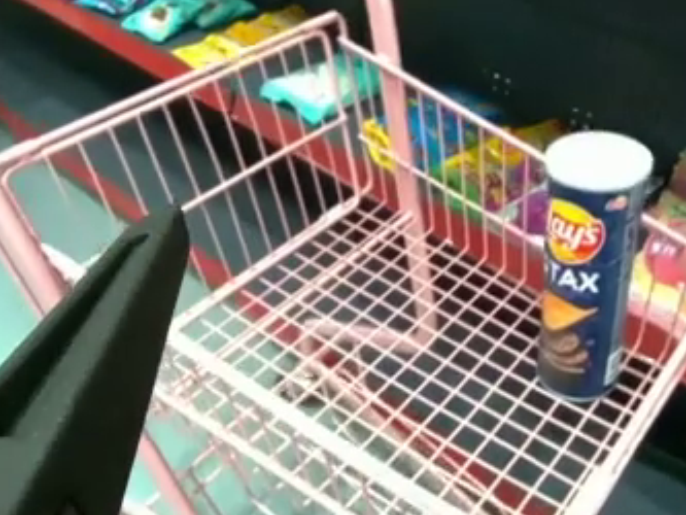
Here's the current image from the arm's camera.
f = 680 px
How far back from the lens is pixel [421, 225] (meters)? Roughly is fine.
0.76 m
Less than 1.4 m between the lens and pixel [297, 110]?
yes
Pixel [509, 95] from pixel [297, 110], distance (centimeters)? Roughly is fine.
34 cm
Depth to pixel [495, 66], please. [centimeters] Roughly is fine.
103 cm
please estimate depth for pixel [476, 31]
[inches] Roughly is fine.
40 in
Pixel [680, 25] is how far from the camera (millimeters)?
812 mm
